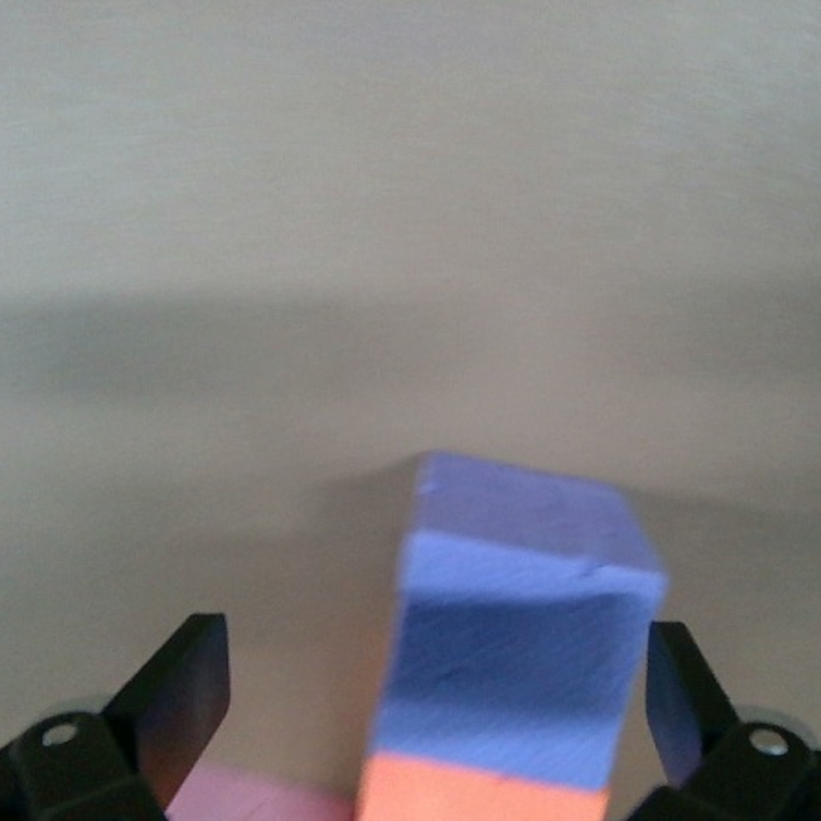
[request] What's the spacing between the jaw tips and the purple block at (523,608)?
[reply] 2.4 centimeters, roughly.
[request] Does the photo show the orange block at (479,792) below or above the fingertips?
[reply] In the photo, the orange block at (479,792) is below the fingertips.
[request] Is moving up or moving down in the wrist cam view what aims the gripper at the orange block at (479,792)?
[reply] In the picture, down.
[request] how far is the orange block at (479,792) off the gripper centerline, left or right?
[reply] 0.9 centimeters to the right, roughly.
